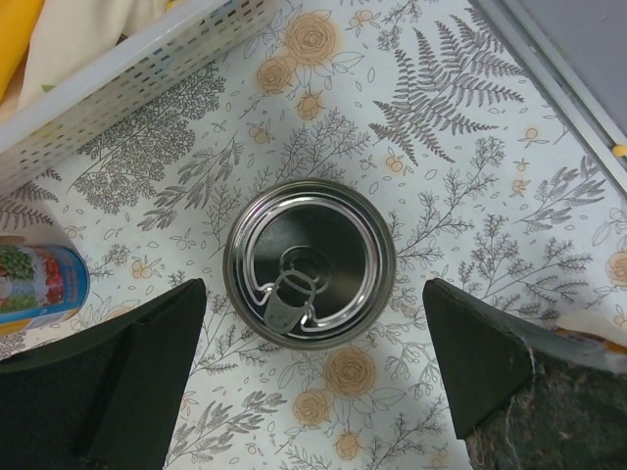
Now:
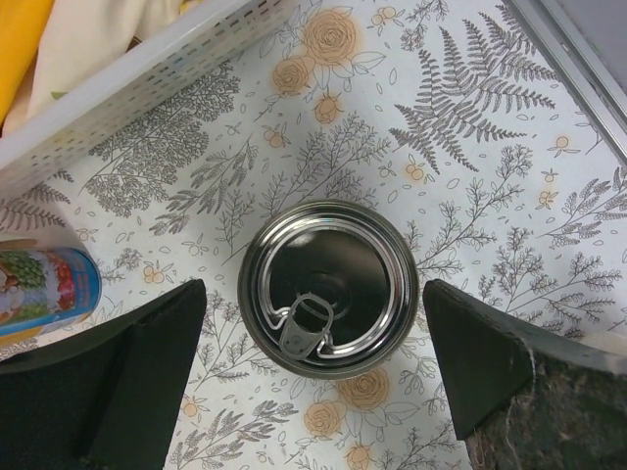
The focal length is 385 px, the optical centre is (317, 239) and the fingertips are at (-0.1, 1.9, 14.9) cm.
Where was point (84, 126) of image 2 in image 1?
[73, 122]
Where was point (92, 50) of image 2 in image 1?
[81, 45]
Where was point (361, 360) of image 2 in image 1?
[343, 332]
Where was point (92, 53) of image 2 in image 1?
[81, 48]
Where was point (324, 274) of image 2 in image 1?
[306, 250]
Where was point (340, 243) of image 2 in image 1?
[320, 220]
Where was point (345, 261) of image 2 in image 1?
[325, 238]
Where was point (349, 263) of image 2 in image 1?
[329, 240]
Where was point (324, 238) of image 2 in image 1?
[305, 216]
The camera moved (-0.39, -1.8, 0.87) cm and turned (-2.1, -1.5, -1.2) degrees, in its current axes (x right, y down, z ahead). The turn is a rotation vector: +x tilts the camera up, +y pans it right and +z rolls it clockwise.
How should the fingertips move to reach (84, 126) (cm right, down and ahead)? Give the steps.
In image 1: (73, 122)
Lens distortion: small
Corrected for the turn = (73, 122) rotated by (2.1, 1.5, 1.2) degrees = (87, 103)
Shift in y = 103 − 126 = -23 px
Pixels from centre = 103 − 239 = -136 px
Depth = (focal length × move down − pixels from centre × move ahead) / shift = (385 × (-1.8) − (-136) × 0.87) / (-23) = (-693 − (-118.32)) / (-23) = -574.68 / (-23) = 25.0 cm
Right of the camera ≈ -15.3 cm
Down from the camera ≈ -7.4 cm
Offset = (right, down, depth) − fingertips = (-15.3, -7.4, 25.0) − (-0.1, 1.9, 14.9) = (-15.2, -9.3, 10.1) cm
Would the fingertips close on that exact spot? no
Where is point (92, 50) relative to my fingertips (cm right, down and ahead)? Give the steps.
In image 1: (81, 45)
Lens distortion: small
Corrected for the turn = (81, 45) rotated by (2.1, 1.5, 1.2) degrees = (94, 25)
Shift in y = 25 − 50 = -25 px
Pixels from centre = 25 − 239 = -214 px
Depth = (focal length × move down − pixels from centre × move ahead) / shift = (385 × (-1.8) − (-214) × 0.87) / (-25) = (-693 − (-186.18)) / (-25) = -506.82 / (-25) = 20.3 cm
Right of the camera ≈ -12.0 cm
Down from the camera ≈ -10.1 cm
Offset = (right, down, depth) − fingertips = (-12.0, -10.1, 20.3) − (-0.1, 1.9, 14.9) = (-11.9, -12.0, 5.4) cm
Would the fingertips close on that exact spot? no
